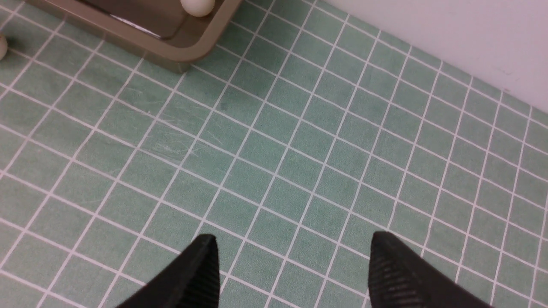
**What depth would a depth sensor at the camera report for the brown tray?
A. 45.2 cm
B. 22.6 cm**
A. 45.2 cm

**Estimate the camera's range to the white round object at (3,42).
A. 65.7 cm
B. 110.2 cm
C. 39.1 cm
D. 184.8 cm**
C. 39.1 cm

